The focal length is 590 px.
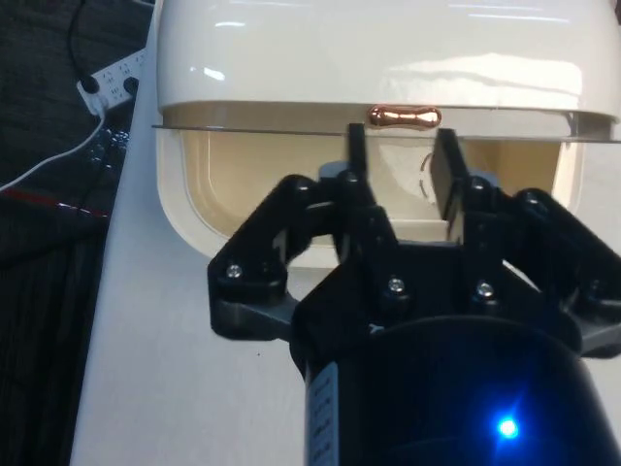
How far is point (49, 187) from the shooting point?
140.7 centimetres

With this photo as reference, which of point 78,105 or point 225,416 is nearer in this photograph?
point 225,416

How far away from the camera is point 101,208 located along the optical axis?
1.411 metres

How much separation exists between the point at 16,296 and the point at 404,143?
1025mm

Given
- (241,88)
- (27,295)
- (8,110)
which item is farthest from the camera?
(8,110)

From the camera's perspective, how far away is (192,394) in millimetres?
650

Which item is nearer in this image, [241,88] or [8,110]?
[241,88]

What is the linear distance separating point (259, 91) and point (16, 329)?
1.168m

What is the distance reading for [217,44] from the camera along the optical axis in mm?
347

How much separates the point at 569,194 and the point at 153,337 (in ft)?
1.429

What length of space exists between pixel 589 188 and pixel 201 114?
44.8cm

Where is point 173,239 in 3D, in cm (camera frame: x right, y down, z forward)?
(-14.8, -0.4, 62.8)

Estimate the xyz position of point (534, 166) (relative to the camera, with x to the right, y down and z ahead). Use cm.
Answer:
(19.8, -6.9, 53.1)

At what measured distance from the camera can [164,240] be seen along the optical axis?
62.9 cm

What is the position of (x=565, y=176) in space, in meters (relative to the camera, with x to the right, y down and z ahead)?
(0.208, -0.055, 0.490)

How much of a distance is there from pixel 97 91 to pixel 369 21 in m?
1.159

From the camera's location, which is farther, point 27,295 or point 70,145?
point 70,145

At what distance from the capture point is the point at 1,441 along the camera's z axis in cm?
133.2

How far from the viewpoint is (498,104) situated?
0.350 meters

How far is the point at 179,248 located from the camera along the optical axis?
0.630 m

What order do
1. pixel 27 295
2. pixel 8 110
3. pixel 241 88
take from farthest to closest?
pixel 8 110 > pixel 27 295 > pixel 241 88

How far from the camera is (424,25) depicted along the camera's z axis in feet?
1.139

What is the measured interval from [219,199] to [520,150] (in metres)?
0.303
